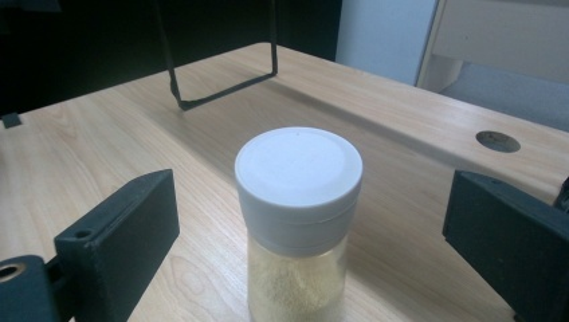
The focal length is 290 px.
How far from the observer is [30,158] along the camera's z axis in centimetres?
46.4

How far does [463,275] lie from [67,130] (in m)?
0.655

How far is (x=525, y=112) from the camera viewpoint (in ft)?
5.758

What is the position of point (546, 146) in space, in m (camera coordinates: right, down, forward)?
(0.440, -0.024, 0.485)

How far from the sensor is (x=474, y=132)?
0.526m

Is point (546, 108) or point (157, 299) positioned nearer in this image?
point (157, 299)

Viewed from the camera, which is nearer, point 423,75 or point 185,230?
point 185,230

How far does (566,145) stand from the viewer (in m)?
0.489

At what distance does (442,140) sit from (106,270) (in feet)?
1.788

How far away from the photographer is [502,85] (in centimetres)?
201.5

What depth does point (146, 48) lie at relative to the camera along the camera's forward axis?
1222 mm

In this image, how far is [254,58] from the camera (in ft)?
2.844

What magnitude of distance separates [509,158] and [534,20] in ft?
3.821

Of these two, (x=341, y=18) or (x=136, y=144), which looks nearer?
(x=136, y=144)

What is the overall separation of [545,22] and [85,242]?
168.2 centimetres

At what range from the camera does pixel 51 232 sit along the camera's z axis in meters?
0.348

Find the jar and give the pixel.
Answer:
(298,222)

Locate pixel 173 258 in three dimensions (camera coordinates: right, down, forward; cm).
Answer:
(-12.1, 10.7, 32.1)
